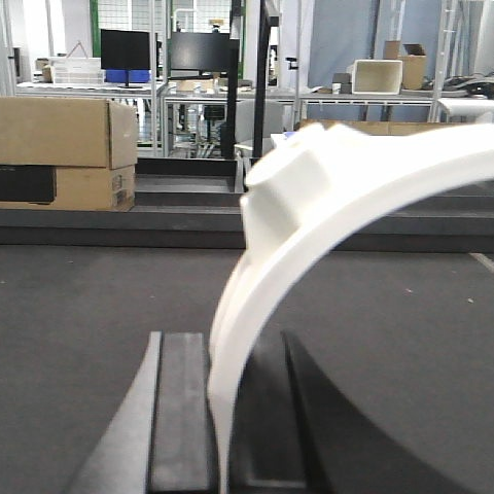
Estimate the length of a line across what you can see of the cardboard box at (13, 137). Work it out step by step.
Physical span ≈ 12.4 cm
Edges: (13, 164), (15, 97)
Span in pixels = √((15 - 13)² + (164 - 97)²) = 67 px
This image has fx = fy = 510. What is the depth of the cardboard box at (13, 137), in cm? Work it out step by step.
Depth = focal length · physical span / span in pixels = 510 · 12.4 / 67 = 94.4 cm
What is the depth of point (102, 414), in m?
0.565
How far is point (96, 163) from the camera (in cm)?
97.7
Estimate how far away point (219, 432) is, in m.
0.086
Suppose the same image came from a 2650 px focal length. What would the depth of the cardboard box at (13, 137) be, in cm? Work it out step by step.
Depth = focal length · physical span / span in pixels = 2650 · 12.4 / 67 = 490.4 cm
